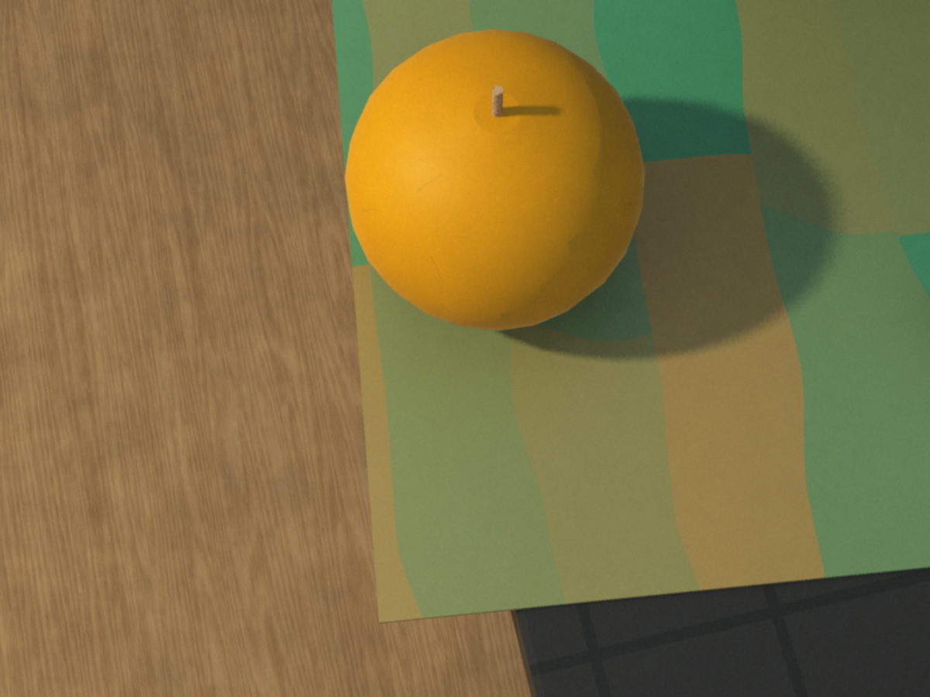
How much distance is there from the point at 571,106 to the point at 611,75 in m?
0.086

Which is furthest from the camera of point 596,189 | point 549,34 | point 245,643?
point 245,643

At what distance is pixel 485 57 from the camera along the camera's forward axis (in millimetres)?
308

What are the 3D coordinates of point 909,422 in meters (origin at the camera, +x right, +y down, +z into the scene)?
(0.121, 0.020, 0.349)

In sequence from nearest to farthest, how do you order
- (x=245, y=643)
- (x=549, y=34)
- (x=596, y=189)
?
(x=596, y=189) → (x=549, y=34) → (x=245, y=643)

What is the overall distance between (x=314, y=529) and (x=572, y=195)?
988 millimetres

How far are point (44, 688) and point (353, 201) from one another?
101.8 centimetres

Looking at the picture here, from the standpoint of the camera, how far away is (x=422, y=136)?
0.991 ft

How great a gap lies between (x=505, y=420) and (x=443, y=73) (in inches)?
3.81

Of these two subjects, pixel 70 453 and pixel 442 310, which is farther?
pixel 70 453

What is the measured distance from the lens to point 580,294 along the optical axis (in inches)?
12.71

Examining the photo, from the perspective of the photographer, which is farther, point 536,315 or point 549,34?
point 549,34

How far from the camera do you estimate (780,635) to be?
332 mm

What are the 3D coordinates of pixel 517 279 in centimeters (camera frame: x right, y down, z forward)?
(1.3, -1.6, 30.7)

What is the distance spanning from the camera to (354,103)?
0.382 metres

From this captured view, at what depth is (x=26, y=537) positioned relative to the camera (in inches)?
49.22

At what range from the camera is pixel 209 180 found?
1.377 m

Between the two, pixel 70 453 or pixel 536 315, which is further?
pixel 70 453

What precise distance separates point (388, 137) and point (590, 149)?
0.048 metres

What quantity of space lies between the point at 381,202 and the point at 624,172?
59 millimetres

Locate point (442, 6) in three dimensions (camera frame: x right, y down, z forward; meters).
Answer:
(-0.007, -0.105, 0.393)

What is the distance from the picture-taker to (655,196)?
1.219 feet

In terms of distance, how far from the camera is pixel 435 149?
300 millimetres
